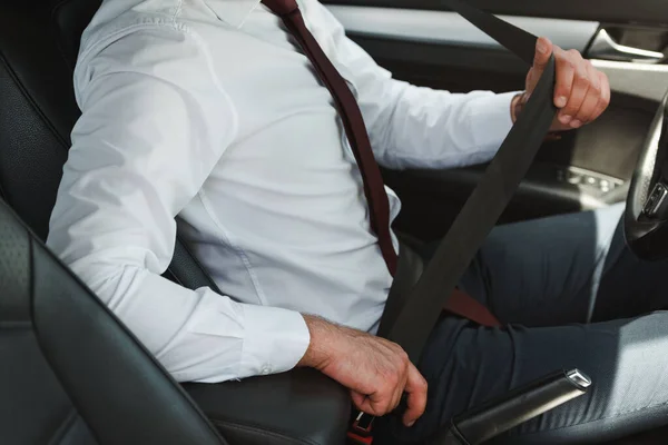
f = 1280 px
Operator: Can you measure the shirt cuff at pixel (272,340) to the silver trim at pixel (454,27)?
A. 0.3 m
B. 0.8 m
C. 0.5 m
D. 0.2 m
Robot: B
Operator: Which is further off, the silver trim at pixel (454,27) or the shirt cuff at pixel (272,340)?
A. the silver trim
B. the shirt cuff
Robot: A
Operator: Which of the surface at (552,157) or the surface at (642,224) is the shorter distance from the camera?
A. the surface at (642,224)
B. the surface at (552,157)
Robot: A
